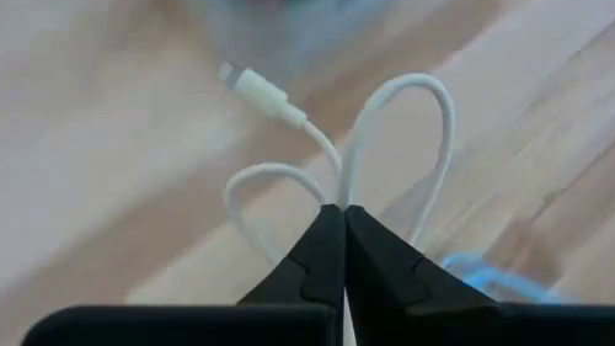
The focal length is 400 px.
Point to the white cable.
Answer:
(448, 129)

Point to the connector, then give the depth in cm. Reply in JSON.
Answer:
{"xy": [262, 94], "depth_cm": 20.2}

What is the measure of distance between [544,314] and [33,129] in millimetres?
220

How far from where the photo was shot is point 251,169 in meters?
0.198

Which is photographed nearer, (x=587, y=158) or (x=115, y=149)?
(x=115, y=149)

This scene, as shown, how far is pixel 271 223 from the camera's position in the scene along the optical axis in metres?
0.200

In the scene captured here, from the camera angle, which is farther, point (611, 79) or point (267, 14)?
point (611, 79)

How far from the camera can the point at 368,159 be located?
21.1 centimetres

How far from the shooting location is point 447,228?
210 millimetres

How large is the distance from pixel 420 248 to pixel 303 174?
0.071m

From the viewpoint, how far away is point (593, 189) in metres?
0.225

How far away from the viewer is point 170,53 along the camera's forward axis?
0.204 metres

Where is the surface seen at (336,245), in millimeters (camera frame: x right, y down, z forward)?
(6, 15, 81)

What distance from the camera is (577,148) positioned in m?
0.227

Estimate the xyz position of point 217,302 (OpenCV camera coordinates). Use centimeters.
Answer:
(-4.3, 6.1, 19.1)

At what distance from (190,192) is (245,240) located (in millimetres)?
36

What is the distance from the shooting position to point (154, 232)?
0.191m

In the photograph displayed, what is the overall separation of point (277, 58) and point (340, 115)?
4.5cm

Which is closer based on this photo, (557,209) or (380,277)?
(380,277)
